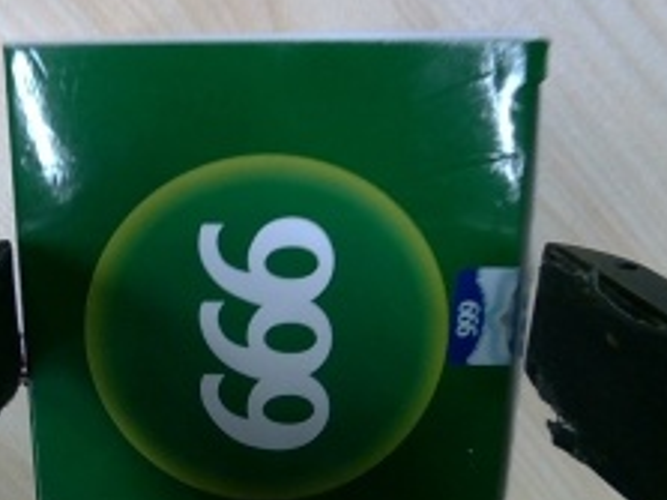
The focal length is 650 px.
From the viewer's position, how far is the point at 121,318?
8.1 cm

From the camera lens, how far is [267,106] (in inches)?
3.03

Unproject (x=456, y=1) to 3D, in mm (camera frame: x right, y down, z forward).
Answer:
(29, -61, 166)

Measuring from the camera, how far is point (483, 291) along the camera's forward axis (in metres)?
0.086

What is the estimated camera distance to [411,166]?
81mm

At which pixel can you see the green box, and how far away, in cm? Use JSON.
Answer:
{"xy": [270, 309], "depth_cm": 8.3}

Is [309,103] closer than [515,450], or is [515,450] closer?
[309,103]

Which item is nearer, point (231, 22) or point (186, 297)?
point (186, 297)

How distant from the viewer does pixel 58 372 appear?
82 millimetres

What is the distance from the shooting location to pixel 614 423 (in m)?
0.085

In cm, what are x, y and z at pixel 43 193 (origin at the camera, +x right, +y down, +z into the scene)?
(-3.6, -0.7, 7.6)

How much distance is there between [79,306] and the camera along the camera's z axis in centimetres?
8.0

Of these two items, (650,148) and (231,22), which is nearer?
(231,22)

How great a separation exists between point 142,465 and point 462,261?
1.97 inches

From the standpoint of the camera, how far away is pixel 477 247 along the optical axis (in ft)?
0.278

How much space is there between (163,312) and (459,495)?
0.047 meters

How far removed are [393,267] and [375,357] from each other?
1.2 centimetres

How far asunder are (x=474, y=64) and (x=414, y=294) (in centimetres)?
2.9
